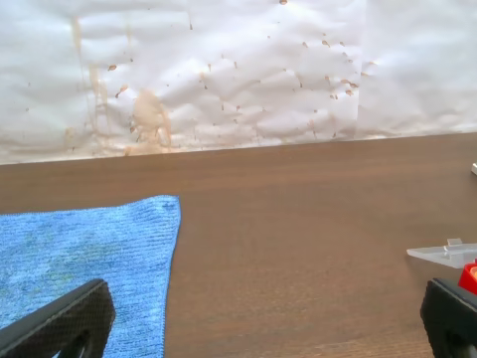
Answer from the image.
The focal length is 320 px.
### Would the hand remain short of the cloth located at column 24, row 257 following a 100 millimeters forward move along its axis? Reply YES or NO.
YES

### How far left or right of the fingertips is the cloth? (in millimetres) Leave out the unit. Count right as positive.
-279

